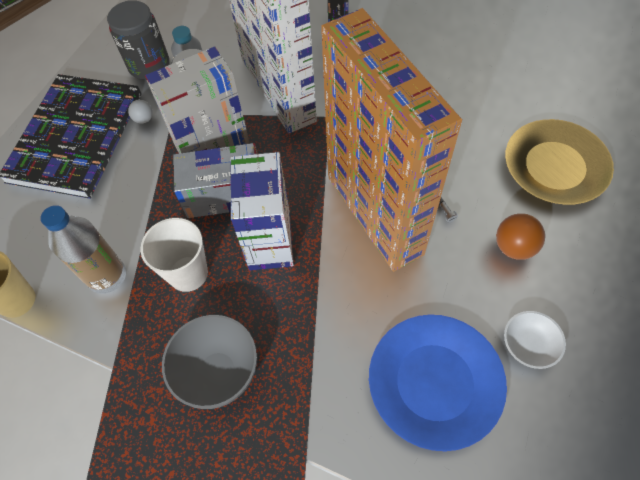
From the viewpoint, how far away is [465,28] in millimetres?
1054

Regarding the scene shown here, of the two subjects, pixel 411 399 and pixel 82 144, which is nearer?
pixel 411 399

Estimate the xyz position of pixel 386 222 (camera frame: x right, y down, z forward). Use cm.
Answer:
(8.9, -2.3, 74.8)

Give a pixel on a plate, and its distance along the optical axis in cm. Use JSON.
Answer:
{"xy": [559, 161], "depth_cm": 89.9}

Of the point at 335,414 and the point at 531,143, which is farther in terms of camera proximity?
the point at 531,143

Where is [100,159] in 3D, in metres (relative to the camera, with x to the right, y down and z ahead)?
(-0.360, -0.132, 0.917)

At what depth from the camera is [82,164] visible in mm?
914

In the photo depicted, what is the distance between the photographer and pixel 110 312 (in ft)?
2.660

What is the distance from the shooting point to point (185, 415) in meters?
0.736

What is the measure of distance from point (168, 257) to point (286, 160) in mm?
252

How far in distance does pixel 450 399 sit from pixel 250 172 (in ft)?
1.294

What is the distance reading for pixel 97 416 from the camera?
1373 millimetres

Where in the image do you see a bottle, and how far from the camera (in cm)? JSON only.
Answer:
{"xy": [83, 250], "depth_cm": 72.1}

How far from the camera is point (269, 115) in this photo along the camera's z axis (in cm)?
97.1

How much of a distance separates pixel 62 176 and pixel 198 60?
0.302 m

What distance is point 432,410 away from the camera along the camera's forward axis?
72.4 centimetres

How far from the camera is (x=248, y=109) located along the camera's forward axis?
0.981 m

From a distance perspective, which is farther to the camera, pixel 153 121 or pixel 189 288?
pixel 153 121

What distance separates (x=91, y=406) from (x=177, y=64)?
951mm
